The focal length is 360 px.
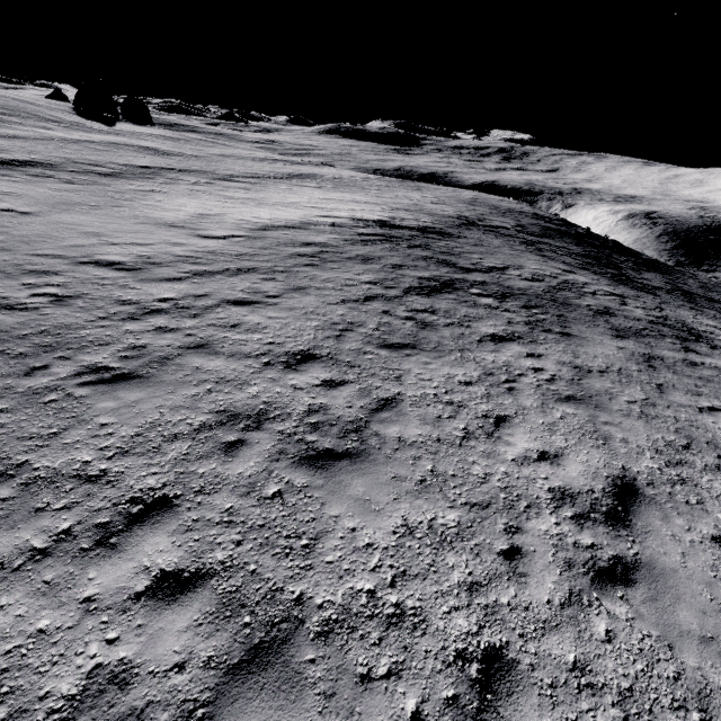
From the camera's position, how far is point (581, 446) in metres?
6.59

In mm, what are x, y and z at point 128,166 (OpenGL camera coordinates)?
(-17680, 14841, -27531)

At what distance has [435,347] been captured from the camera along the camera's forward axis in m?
9.18

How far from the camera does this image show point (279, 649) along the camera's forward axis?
3.41 metres

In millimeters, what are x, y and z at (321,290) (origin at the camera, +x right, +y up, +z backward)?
(-1215, 2200, -11266)

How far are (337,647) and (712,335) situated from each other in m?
21.2

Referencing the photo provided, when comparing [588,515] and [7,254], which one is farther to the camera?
[7,254]

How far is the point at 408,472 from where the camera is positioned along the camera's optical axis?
548 centimetres

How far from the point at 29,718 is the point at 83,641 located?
1.71ft

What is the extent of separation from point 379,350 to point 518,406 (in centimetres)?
326

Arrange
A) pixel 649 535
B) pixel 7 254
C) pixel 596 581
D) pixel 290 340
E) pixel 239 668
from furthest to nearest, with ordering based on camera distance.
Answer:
pixel 7 254 → pixel 290 340 → pixel 649 535 → pixel 596 581 → pixel 239 668

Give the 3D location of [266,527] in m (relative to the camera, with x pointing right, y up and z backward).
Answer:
(-1.16, -2.06, -4.44)

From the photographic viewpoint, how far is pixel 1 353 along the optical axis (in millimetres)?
6684

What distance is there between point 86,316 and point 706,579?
11909 millimetres

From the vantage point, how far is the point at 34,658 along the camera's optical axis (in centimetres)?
315

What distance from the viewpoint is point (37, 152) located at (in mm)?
25531

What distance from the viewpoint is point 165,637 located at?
3.39 metres

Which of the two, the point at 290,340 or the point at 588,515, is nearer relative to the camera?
the point at 588,515

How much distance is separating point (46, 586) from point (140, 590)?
904mm

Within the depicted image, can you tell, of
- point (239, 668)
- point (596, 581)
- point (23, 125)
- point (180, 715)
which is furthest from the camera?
point (23, 125)

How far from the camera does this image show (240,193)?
24297 millimetres

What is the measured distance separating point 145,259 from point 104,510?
9584 millimetres

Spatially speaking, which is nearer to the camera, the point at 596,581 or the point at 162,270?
the point at 596,581
